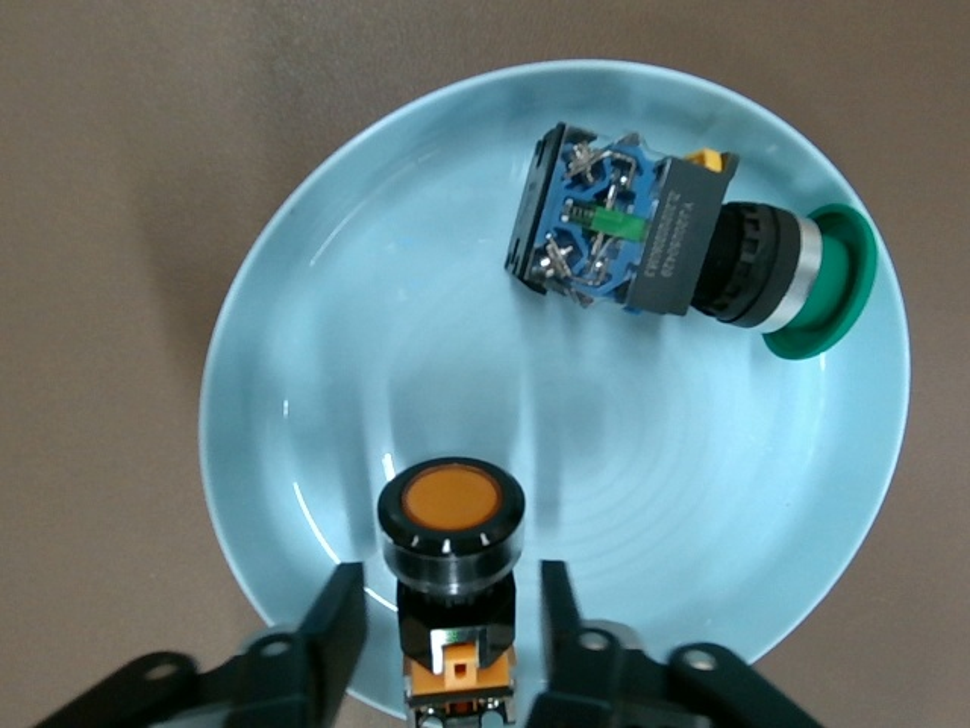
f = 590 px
how much to nudge the hand left or right for the blue-and-green switch at (x=682, y=241)
Right: 51 mm.
What lateral and vertical jog brings the TCP onto the line toward the light blue plate at (x=305, y=381)?
Left: 37 mm, then up: 60 mm.
The blue-and-green switch at (x=682, y=241): does the gripper go up or down in its camera picture to point straight at it?
Up.
What up/down adjustment of the end effector, in its own frame, centers it on the orange switch at (x=452, y=525)?
Up: 29 mm.
From this vantage point, how far off is the orange switch at (x=452, y=525)?
134 mm.
